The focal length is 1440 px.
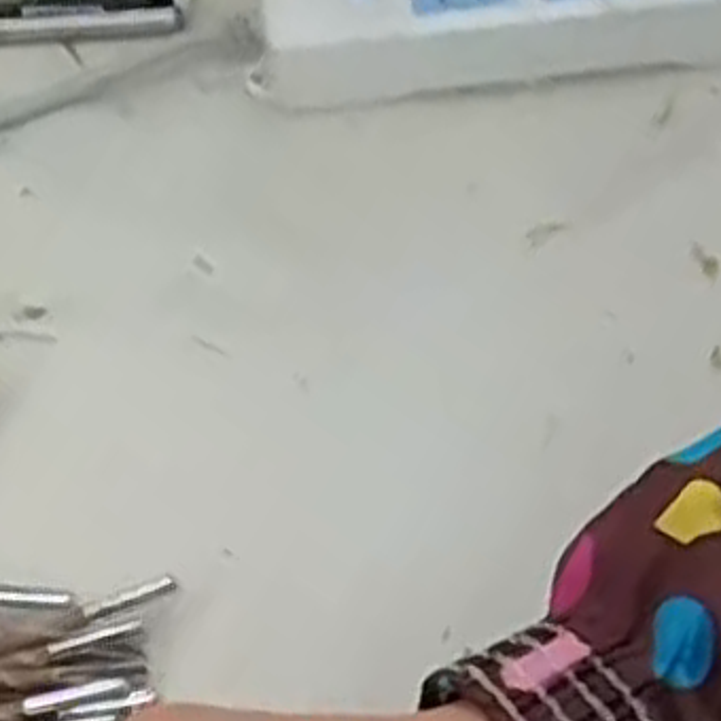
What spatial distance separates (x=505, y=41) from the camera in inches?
19.19

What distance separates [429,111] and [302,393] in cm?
12.6

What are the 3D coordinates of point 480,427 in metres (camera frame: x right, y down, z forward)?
(0.034, 0.019, 0.411)

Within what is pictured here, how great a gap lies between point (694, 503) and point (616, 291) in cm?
16.8

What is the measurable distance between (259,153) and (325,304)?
0.252 ft

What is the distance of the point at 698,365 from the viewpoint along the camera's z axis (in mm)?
409

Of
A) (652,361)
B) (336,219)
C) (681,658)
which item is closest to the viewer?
(681,658)

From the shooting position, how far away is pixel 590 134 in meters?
0.478

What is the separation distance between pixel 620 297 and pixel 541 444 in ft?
0.185

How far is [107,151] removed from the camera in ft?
1.649

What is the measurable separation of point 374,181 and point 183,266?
0.224 ft

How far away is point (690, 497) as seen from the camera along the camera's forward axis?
27.4 cm

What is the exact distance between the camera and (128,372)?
43.6cm

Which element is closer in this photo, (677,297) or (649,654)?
(649,654)

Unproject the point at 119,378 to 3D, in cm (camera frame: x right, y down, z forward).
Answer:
(-7.2, 0.6, 43.4)

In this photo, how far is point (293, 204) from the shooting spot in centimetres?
47.2

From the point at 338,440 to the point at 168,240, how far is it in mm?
99

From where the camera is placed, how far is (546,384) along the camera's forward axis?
41.3cm

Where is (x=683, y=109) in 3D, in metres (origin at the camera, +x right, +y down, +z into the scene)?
(0.108, -0.083, 0.481)

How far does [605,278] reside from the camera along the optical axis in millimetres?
437

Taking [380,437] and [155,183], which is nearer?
[380,437]

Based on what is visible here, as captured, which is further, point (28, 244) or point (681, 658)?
point (28, 244)

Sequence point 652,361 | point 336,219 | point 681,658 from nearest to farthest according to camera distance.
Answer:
point 681,658 → point 652,361 → point 336,219
